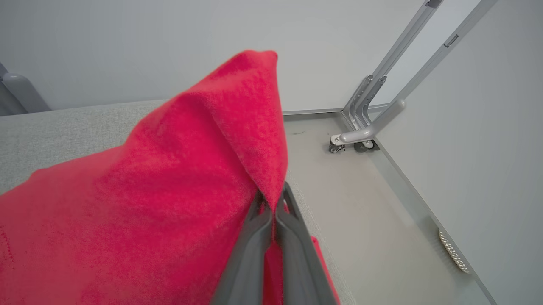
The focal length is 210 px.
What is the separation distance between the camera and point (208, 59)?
1.638 feet

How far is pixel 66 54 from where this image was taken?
388 mm

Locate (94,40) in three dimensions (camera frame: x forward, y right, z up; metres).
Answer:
(0.385, -0.337, 0.214)

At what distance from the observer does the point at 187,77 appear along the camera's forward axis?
0.522m

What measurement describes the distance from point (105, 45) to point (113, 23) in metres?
0.052

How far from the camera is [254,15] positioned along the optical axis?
17.43 inches

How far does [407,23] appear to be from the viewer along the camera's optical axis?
1.849 ft

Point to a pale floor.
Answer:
[360,203]

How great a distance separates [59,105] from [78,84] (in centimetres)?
7.3

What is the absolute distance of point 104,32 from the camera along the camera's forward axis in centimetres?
38.0

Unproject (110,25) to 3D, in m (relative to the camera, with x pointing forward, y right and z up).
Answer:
(0.374, -0.296, 0.235)

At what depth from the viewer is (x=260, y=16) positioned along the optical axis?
0.448m

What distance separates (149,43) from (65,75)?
189 millimetres

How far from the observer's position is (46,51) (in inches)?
14.71

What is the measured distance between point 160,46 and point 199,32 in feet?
0.293

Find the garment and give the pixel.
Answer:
[169,191]
